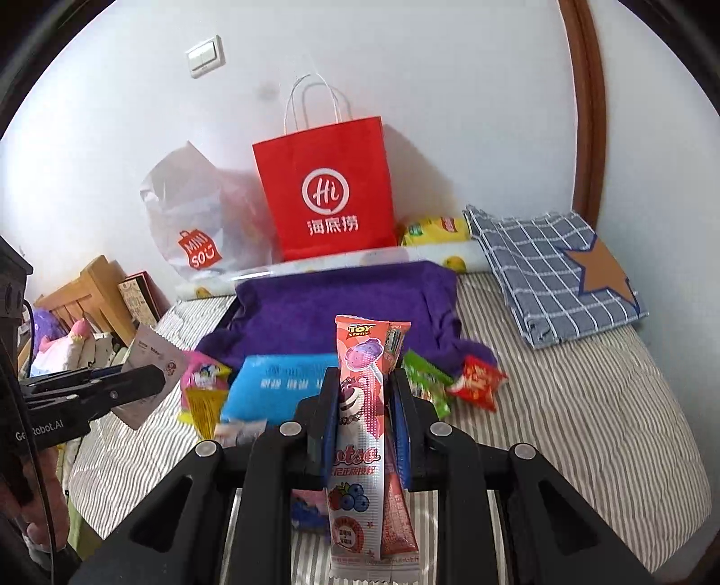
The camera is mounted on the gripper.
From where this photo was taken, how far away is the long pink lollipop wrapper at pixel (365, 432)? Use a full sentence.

In this image, the depth of the long pink lollipop wrapper at pixel (365, 432) is roughly 9.1 centimeters.

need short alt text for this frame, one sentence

Robot gripper holding a pink snack packet over a bed with shopping bags and assorted snacks.

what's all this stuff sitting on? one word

Bed

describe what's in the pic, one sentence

A gripper holds a pink Toy Story snack wrapper in front of a striped bed scattered with snack packets, a purple cloth, a folded grey checked fabric with a star, and red and white shopping bags.

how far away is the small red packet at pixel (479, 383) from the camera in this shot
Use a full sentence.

From where the picture was taken, the small red packet at pixel (479, 383) is about 25.1 centimeters away.

